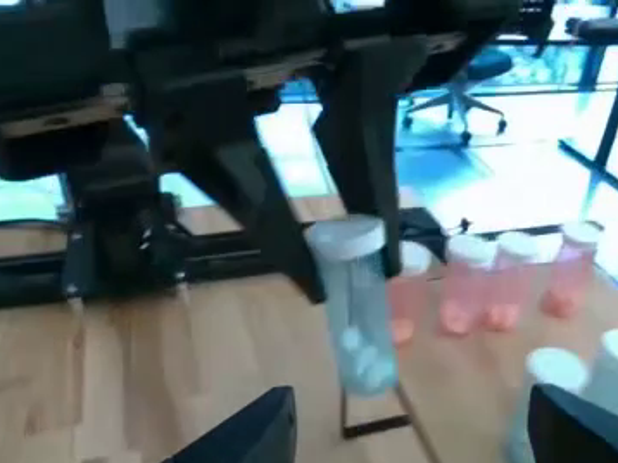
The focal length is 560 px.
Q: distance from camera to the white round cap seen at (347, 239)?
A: 18.6 cm.
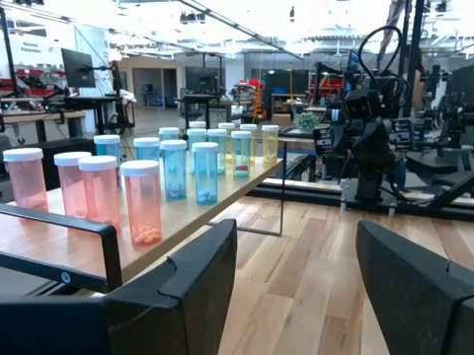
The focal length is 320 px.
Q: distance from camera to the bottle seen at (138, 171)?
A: 23.4 cm.
